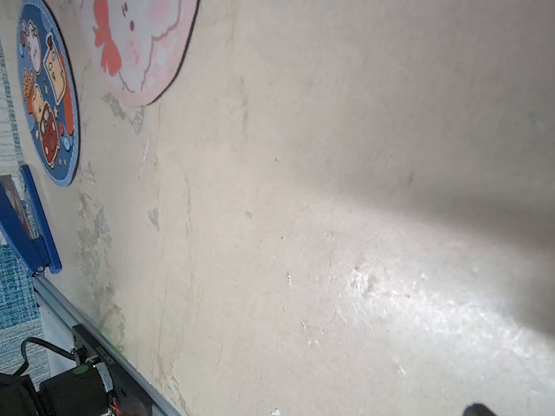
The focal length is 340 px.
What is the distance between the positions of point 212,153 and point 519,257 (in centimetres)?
17.2

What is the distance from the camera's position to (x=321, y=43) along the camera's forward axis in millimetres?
153

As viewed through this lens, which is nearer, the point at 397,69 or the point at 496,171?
the point at 496,171

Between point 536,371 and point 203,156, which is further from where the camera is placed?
point 203,156

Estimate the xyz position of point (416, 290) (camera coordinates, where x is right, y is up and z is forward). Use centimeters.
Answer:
(5.9, -3.3, 13.5)

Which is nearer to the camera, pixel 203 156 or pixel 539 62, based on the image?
pixel 539 62

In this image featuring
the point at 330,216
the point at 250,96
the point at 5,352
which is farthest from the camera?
the point at 5,352

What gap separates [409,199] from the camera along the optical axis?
133 mm

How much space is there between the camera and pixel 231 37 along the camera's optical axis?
0.629 feet

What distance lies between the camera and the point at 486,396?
12.0 centimetres

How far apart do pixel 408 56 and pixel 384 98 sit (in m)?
0.016

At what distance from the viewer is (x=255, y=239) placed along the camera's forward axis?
0.203 metres

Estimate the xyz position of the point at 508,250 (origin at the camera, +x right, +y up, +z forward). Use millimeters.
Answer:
(81, -14, 110)

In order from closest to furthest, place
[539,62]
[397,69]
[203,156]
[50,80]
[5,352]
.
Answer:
1. [539,62]
2. [397,69]
3. [203,156]
4. [50,80]
5. [5,352]

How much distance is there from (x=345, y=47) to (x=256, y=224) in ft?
0.328

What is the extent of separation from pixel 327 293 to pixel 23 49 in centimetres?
46.5

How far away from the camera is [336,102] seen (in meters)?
0.151

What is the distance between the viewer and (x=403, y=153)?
0.435ft

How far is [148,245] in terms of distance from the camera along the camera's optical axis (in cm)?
30.0

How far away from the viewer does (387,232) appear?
0.464 feet

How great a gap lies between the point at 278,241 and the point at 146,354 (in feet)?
0.778

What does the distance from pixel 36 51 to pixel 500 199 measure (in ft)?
1.547

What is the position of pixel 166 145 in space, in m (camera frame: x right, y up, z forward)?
(-0.078, 0.040, 0.254)
